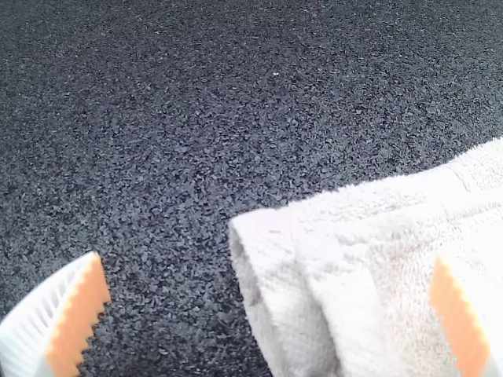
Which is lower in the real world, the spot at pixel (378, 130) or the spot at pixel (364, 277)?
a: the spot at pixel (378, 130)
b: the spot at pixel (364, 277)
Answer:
a
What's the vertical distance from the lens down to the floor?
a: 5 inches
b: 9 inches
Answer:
a
